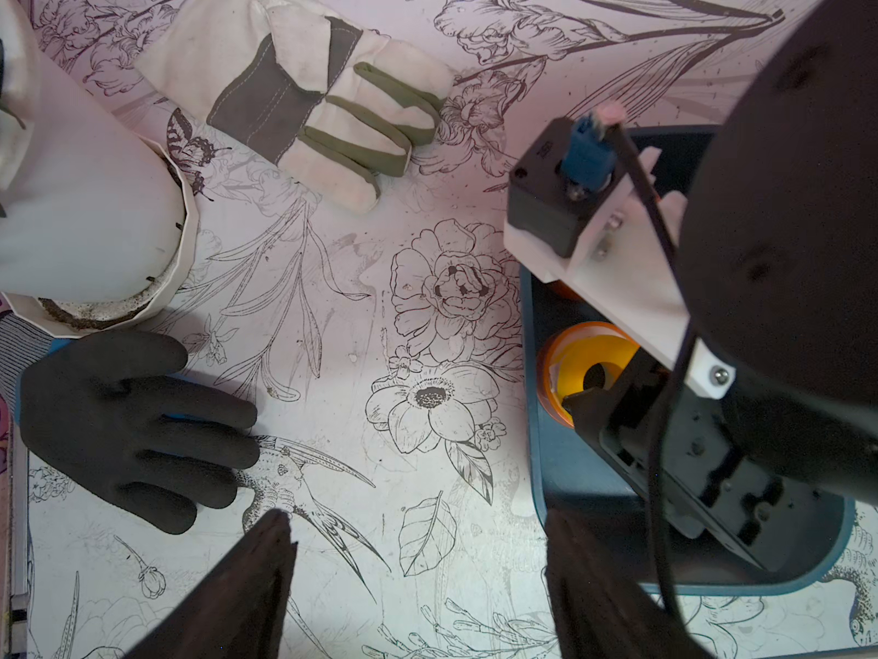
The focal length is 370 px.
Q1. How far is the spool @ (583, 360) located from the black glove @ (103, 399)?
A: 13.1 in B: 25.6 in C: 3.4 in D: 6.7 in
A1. A

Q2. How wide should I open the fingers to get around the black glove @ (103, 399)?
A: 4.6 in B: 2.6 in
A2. A

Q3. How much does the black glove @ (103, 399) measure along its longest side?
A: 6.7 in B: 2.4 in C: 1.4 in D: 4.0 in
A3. A

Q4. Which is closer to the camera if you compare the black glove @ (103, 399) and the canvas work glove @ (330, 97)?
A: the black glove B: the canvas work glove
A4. A

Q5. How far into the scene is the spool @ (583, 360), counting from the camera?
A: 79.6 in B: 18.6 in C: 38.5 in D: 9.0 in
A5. D

